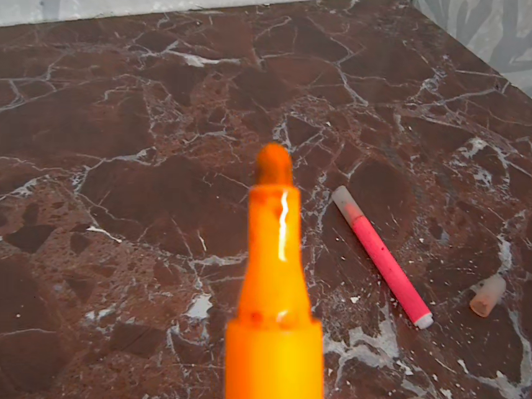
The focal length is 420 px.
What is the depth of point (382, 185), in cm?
41.5
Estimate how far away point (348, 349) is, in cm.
29.9
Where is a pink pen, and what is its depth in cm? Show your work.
Location: (412, 303)
Endpoints: (335, 190), (428, 326)
Apparent span = √((428 − 335)² + (326 − 190)²) = 165 px
Actual span ≈ 13.3 cm
Depth = focal length × actual span ÷ apparent span = 420 × 13.3 ÷ 165 = 33.9 cm
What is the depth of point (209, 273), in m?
0.311
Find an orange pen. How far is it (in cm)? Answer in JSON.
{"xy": [275, 334], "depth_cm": 6.2}
